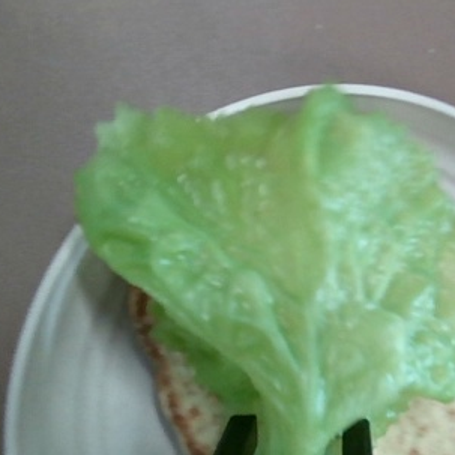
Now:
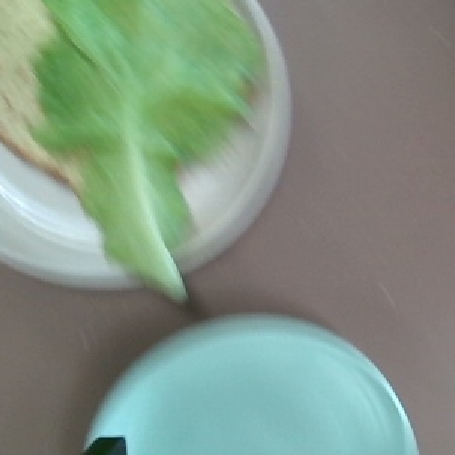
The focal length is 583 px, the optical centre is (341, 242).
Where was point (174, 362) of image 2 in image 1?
out of view
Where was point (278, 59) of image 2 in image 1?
out of view
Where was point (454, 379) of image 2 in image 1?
out of view
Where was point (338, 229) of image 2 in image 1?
out of view
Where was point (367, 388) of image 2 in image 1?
out of view
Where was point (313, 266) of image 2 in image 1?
out of view
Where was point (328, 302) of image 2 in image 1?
out of view
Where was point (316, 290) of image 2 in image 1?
out of view
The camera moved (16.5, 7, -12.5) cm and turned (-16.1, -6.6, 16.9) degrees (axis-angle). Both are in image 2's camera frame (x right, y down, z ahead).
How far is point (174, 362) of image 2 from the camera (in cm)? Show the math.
Same point in image 1: out of view, so can't triangulate
Depth: about 33.0 cm
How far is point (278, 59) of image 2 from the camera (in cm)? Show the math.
Same point in image 1: out of view, so can't triangulate
Depth: about 32.3 cm
